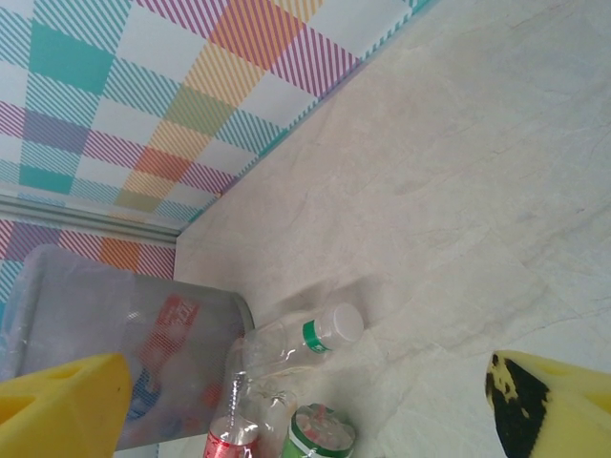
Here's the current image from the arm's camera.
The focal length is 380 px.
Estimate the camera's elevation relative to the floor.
The camera is at 28.3 cm.
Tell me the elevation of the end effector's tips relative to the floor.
I'd estimate 22.3 cm.
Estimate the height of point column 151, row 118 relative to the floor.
It's 17.9 cm up.
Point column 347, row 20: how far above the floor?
Its height is 4.2 cm.
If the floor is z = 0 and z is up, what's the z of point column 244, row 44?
Its height is 12.4 cm.
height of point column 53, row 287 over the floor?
Its height is 26.1 cm.
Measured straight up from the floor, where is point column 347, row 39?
Its height is 2.4 cm.
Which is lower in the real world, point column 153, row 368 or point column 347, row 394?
It's point column 347, row 394.
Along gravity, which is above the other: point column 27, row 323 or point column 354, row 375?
Point column 27, row 323 is higher.
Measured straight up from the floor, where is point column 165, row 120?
It's 15.8 cm up.
